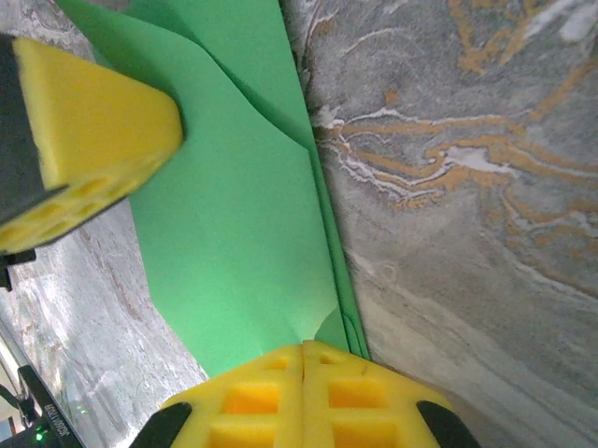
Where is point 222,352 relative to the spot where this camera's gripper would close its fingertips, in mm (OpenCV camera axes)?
(-27, 7, 28)

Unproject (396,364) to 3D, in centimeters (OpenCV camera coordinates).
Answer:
(2.1, 3.0, 7.9)

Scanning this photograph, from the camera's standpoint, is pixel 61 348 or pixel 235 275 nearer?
pixel 235 275

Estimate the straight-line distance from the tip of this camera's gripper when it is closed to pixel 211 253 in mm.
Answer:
43

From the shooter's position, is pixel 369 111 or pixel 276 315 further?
pixel 276 315

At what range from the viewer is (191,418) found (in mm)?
59

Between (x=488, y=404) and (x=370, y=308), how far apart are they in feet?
0.091

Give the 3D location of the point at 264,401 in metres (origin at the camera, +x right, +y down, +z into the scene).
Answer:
(-0.007, 0.035, 0.072)

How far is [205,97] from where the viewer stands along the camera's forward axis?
97 millimetres

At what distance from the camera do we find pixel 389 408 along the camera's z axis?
0.063m

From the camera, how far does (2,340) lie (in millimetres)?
458

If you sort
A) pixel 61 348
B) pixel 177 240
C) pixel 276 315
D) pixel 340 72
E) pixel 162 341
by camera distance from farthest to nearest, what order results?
1. pixel 61 348
2. pixel 162 341
3. pixel 177 240
4. pixel 276 315
5. pixel 340 72

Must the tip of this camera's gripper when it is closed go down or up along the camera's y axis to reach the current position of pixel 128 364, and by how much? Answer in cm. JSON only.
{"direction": "down", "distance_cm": 3.6}

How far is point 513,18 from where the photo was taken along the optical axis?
0.174 feet

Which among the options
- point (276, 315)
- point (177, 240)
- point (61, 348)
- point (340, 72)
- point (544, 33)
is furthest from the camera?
point (61, 348)

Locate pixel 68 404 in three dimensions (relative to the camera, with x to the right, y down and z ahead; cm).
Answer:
(-18.8, 14.6, 29.3)

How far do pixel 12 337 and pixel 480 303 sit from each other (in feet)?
1.656

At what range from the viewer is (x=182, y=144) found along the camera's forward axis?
4.31 inches

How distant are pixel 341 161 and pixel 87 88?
2.58 inches

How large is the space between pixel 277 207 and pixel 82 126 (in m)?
0.051

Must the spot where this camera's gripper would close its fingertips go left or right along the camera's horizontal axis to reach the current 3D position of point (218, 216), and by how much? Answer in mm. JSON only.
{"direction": "left", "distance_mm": 24}

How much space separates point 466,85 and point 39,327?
36.5 cm

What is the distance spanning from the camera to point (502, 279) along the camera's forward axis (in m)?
0.061

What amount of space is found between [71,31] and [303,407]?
171 millimetres

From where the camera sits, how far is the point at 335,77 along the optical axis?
74 mm

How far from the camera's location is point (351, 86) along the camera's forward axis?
7.2 centimetres

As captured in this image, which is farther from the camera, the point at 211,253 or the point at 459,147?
the point at 211,253
